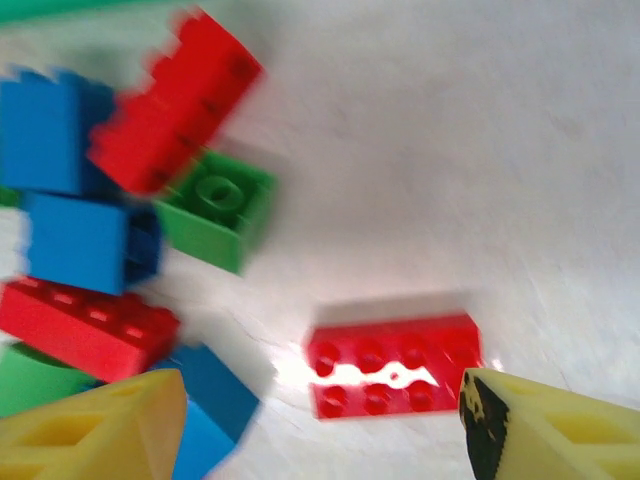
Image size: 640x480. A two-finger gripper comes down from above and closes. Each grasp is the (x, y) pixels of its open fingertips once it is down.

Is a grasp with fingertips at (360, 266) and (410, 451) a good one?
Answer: Yes

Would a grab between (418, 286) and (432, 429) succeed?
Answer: Yes

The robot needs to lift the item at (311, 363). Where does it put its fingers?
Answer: [[385, 295], [397, 423]]

